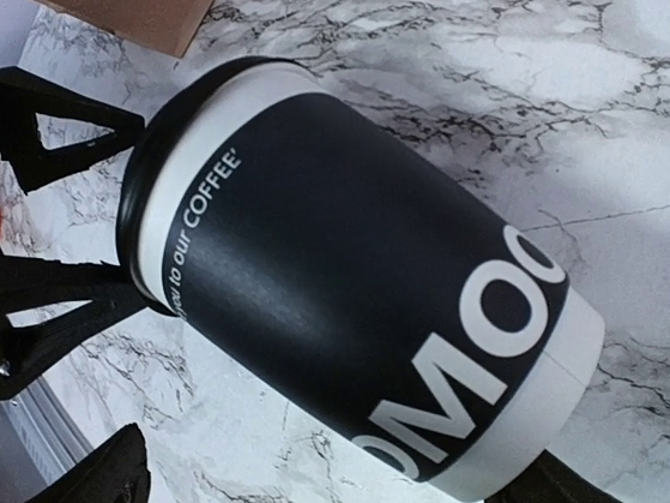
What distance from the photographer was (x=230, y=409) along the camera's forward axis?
18.4cm

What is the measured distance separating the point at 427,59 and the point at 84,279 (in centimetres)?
14.5

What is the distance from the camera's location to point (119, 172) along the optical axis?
0.802 ft

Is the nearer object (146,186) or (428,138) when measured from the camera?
(146,186)

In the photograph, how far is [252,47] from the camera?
194 mm

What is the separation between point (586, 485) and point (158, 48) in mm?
268

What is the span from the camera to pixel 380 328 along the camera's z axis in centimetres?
7.4

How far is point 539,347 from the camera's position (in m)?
0.070

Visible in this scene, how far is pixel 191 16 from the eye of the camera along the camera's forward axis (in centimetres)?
21.0

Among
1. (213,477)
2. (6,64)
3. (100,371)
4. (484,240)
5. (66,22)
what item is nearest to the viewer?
(484,240)

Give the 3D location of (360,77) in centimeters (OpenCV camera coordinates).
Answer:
(1.1, -7.2, 16.2)

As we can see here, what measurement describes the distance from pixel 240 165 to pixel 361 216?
2.7 cm

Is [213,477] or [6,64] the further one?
[6,64]

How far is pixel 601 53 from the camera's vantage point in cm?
11.5

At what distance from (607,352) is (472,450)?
0.074 m

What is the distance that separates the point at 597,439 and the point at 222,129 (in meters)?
0.145

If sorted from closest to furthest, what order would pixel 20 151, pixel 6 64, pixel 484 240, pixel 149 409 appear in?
pixel 484 240, pixel 20 151, pixel 149 409, pixel 6 64

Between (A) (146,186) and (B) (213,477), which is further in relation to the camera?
(B) (213,477)

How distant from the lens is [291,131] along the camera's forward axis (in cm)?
8.4

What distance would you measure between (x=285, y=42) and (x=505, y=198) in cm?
12.7

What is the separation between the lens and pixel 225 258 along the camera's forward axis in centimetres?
8.2

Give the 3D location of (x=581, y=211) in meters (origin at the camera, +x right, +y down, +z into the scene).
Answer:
(0.081, -0.012, 0.119)

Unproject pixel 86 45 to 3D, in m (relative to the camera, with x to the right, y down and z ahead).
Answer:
(-0.229, -0.192, 0.303)
